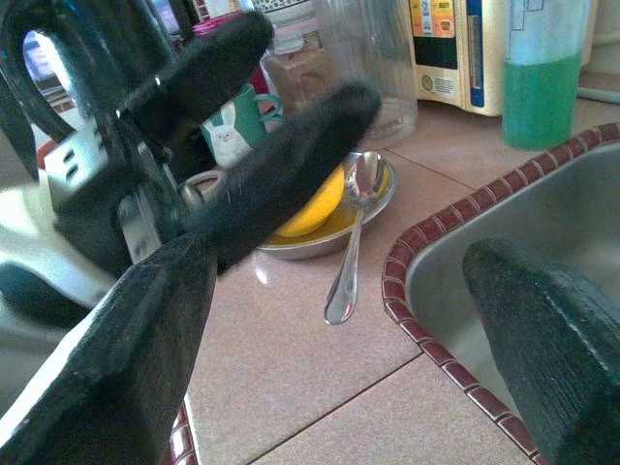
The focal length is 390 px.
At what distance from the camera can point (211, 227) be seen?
113mm

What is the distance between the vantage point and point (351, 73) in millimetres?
438

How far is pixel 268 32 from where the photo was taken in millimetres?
170

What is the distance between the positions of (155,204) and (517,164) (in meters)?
0.347

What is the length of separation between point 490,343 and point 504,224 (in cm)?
30.0

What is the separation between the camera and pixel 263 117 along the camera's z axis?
0.492 meters

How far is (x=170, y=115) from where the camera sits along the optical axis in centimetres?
17.5

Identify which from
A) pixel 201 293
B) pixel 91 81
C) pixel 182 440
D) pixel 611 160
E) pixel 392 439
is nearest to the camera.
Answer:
pixel 201 293

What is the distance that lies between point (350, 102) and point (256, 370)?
0.196 meters

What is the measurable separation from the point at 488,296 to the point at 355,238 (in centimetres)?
20.6

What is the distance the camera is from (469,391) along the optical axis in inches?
8.11

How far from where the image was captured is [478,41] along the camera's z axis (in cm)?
37.5

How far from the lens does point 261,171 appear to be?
11.2 centimetres

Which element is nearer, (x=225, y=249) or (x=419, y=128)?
(x=225, y=249)

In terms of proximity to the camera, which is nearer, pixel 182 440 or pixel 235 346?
pixel 182 440

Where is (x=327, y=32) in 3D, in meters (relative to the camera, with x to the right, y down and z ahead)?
(0.019, -0.212, 0.423)

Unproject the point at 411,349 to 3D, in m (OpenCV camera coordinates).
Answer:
(0.061, 0.075, 0.236)

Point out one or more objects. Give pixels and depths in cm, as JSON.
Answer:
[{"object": "spoon", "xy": [353, 243], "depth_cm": 29.3}, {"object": "shallow metal dish", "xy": [329, 239], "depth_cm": 31.2}]
